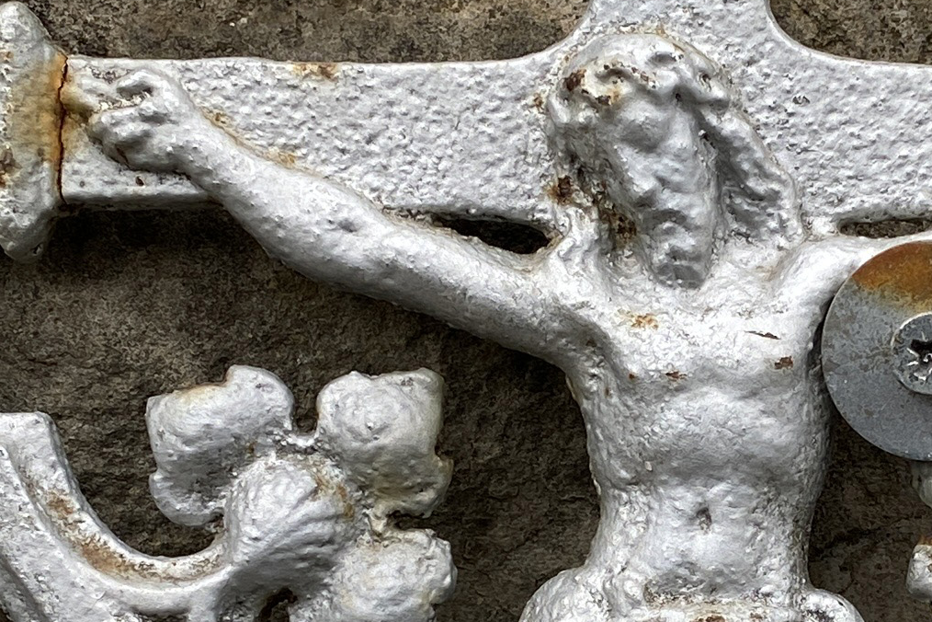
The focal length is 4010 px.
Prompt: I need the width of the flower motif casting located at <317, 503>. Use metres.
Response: 0.039 m.

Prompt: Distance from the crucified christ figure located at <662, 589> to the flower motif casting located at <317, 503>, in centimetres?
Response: 4.9 cm.

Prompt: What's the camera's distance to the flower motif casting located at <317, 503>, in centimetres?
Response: 54.5 cm.

